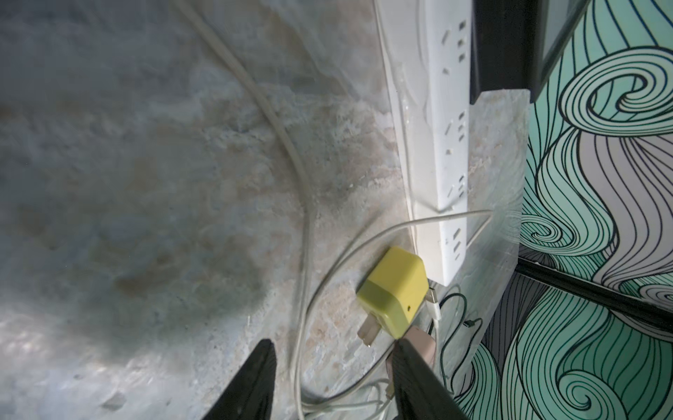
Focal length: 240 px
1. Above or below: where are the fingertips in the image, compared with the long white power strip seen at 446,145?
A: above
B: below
B: below
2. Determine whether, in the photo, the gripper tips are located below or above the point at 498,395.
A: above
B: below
A: above
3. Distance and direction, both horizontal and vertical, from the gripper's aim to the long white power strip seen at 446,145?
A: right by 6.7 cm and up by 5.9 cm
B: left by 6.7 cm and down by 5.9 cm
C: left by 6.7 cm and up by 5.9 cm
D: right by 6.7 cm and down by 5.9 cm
A: right by 6.7 cm and up by 5.9 cm
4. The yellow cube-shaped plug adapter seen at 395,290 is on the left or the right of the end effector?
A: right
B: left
A: right
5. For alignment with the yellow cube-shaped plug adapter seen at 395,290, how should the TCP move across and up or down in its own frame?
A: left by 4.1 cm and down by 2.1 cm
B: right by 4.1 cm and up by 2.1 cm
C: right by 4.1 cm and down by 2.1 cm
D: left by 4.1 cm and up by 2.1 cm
C: right by 4.1 cm and down by 2.1 cm
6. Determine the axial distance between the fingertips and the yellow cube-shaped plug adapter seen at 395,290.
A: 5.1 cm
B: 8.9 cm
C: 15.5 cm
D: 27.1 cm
A: 5.1 cm
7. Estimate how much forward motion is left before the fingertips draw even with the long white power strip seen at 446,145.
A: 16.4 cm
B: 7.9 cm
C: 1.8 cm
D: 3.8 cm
B: 7.9 cm
